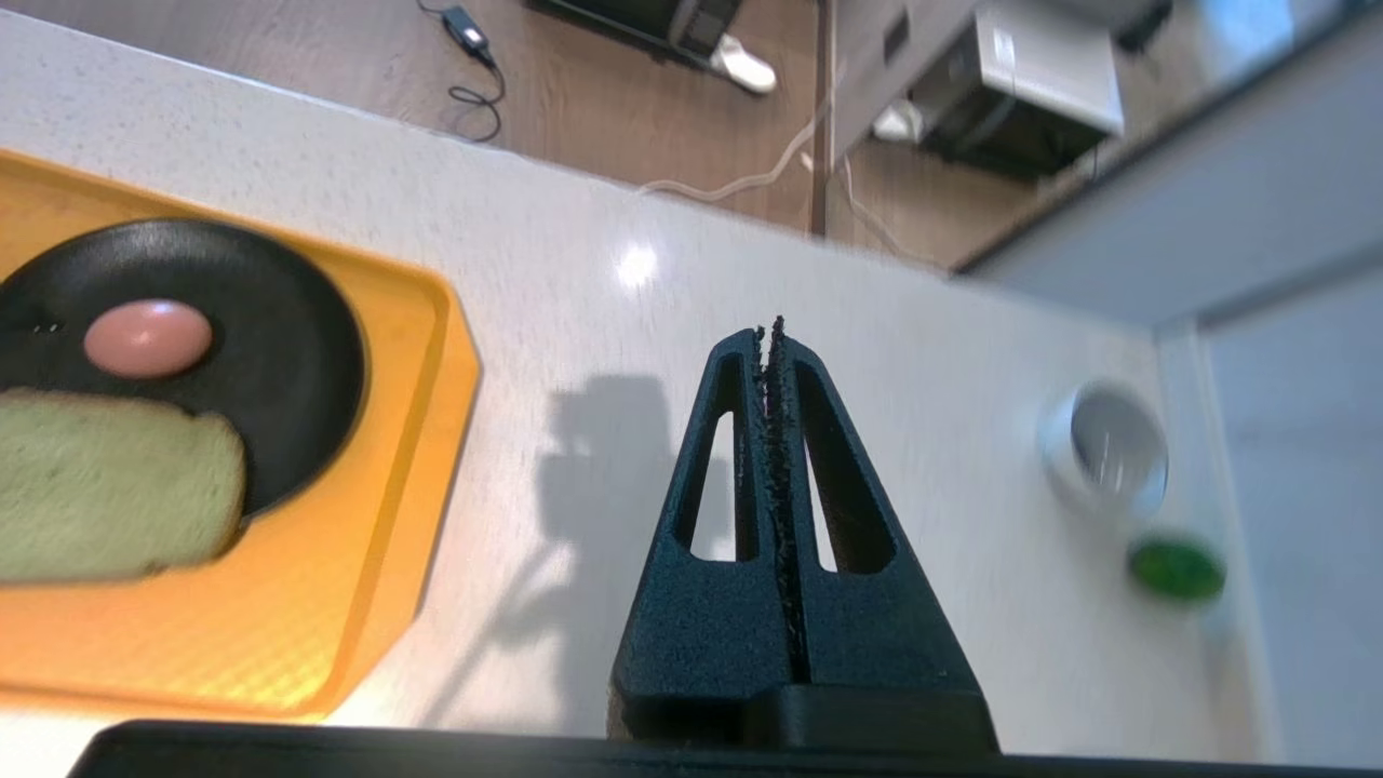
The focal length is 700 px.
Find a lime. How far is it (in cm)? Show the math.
Pixel: (1176, 569)
Edge pixels: (1171, 600), (1181, 533)
Size in the image = sqrt((1181 - 1171)^2 + (600 - 533)^2) = 68 px
Real size: about 6.3 cm
Depth = focal length * real size / size in the image = 700 * 6.3 / 68 = 64.9 cm
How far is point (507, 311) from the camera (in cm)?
51.0
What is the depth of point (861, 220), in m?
1.689
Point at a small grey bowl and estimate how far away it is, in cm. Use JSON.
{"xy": [1108, 445], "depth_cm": 64.4}
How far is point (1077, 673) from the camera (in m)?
0.584
